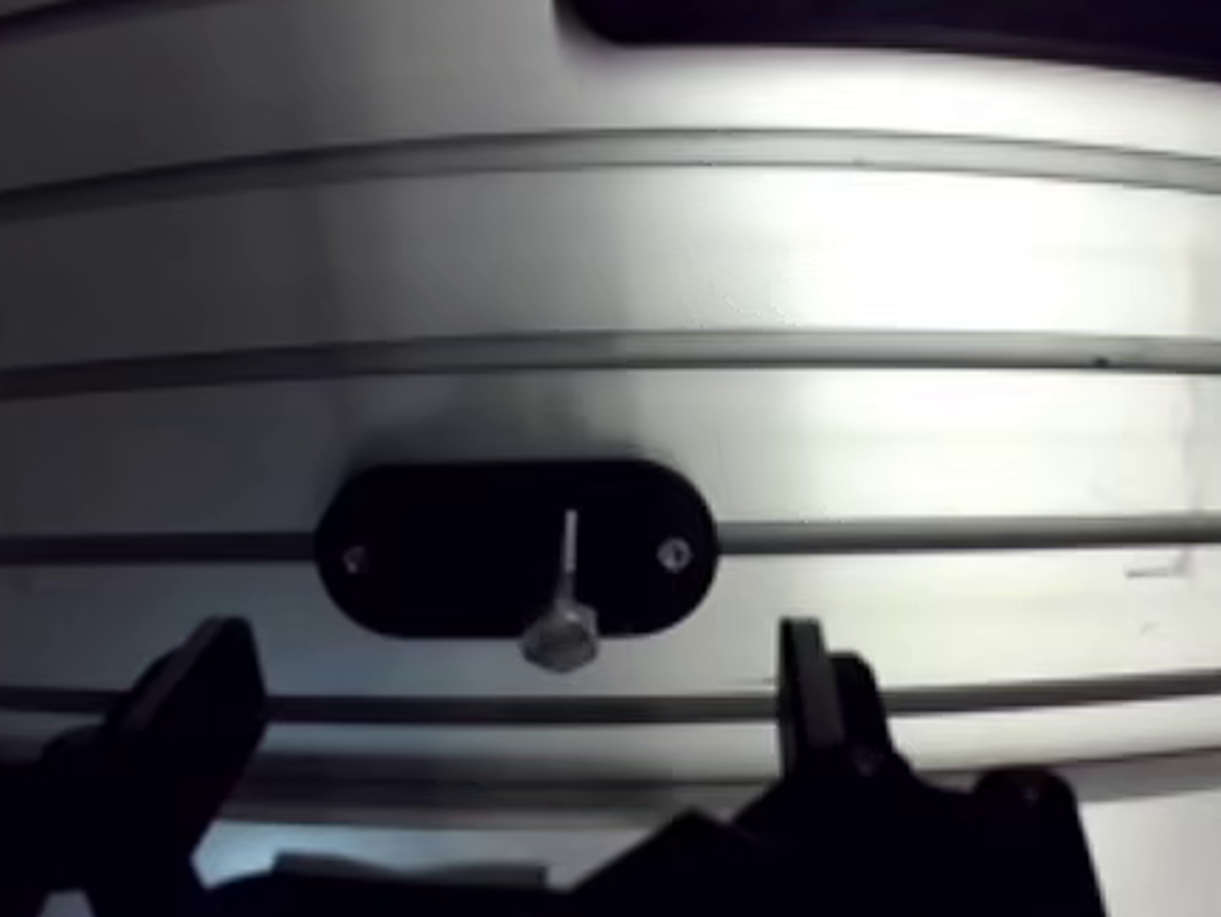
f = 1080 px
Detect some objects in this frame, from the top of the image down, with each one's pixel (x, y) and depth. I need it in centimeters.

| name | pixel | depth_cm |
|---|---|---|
| black oval plate | [400, 549] | 26.6 |
| silver metal bolt | [564, 637] | 23.2 |

